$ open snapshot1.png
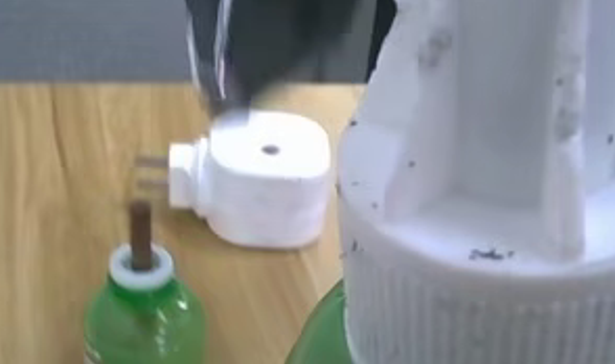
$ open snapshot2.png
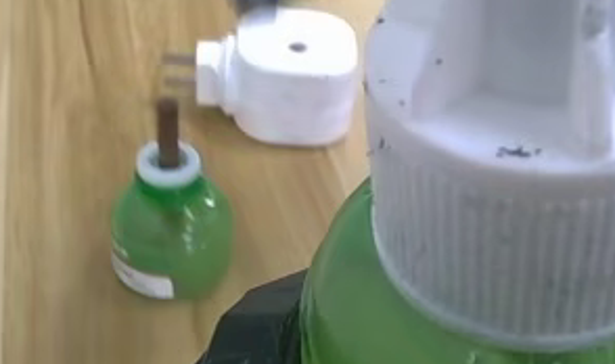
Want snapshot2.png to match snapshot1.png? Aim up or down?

Up.

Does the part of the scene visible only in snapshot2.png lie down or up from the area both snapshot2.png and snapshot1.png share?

Down.

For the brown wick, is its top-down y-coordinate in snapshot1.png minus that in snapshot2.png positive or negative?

Positive.

